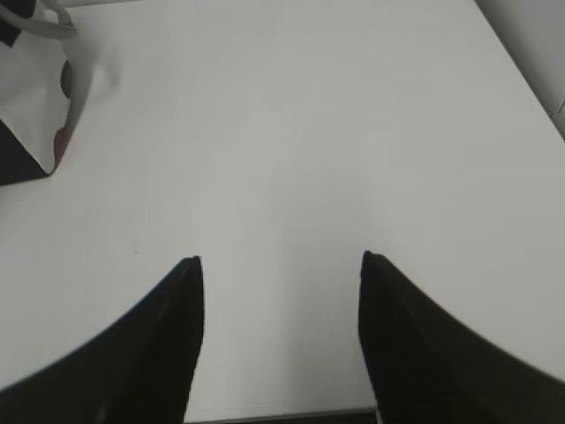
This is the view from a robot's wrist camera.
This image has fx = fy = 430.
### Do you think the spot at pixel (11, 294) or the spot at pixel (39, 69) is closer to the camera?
The spot at pixel (11, 294).

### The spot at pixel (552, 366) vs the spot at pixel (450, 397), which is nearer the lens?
The spot at pixel (450, 397).

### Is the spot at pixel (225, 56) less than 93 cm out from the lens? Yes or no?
Yes.

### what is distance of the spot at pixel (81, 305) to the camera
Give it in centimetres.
Roughly 36.9 cm.

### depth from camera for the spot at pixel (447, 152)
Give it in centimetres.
Roughly 43.9 cm.

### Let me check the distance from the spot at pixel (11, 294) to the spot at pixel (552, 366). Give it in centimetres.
Roughly 43.6 cm.

